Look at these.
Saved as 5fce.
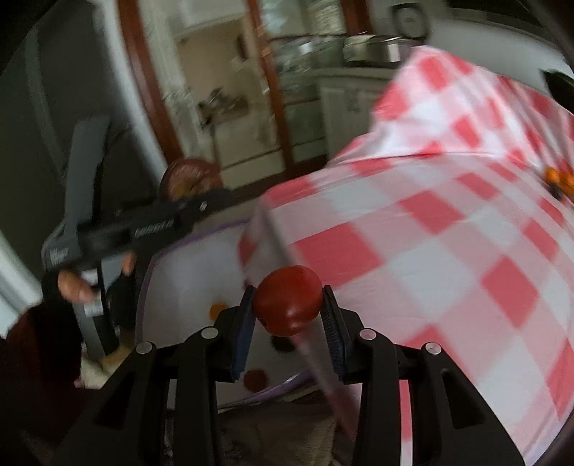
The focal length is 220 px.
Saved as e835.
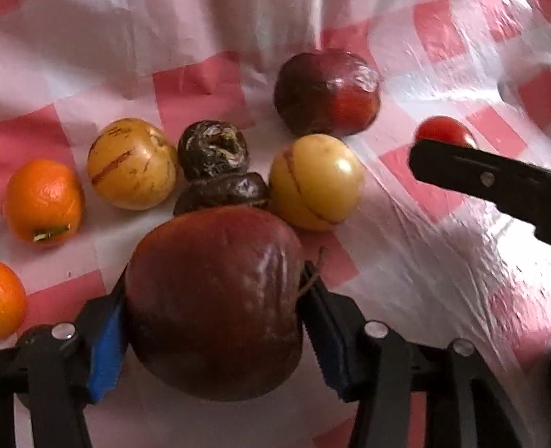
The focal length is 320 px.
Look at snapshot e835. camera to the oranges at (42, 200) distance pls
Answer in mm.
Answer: approx. 115 mm
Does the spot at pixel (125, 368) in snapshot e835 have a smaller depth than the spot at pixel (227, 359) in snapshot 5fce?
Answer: no
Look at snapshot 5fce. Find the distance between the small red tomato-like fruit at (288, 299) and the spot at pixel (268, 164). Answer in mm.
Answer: approx. 2016 mm
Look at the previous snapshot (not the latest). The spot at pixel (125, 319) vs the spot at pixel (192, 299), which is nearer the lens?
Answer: the spot at pixel (125, 319)
